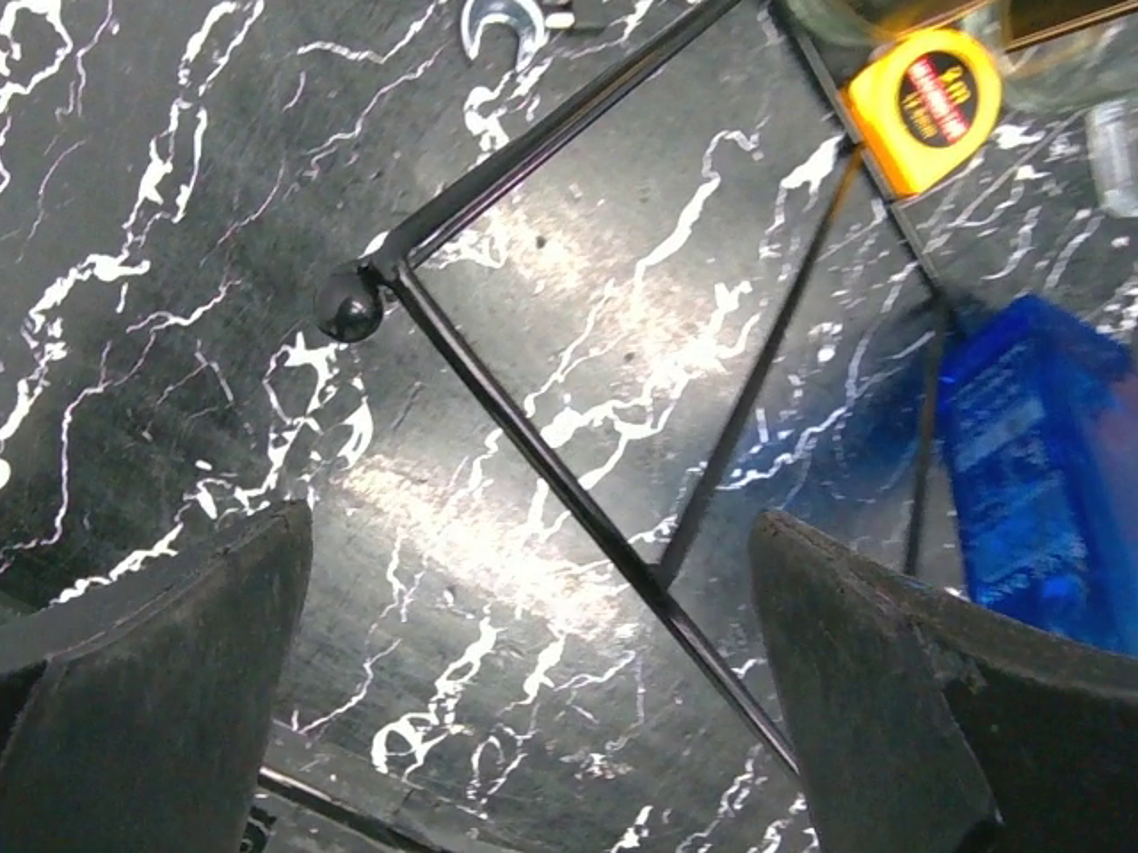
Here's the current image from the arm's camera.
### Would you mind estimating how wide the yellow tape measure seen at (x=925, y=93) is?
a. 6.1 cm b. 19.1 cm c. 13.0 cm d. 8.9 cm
a

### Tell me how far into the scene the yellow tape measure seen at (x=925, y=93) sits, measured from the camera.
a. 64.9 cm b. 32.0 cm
b

